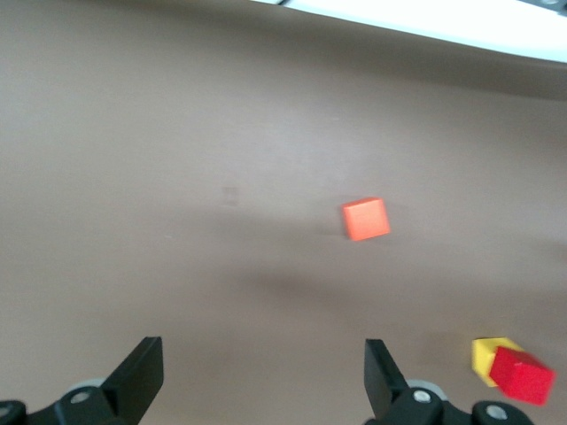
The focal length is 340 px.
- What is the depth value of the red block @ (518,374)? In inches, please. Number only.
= 17.1
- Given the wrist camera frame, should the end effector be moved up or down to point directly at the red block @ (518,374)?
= down
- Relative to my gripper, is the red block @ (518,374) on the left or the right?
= right
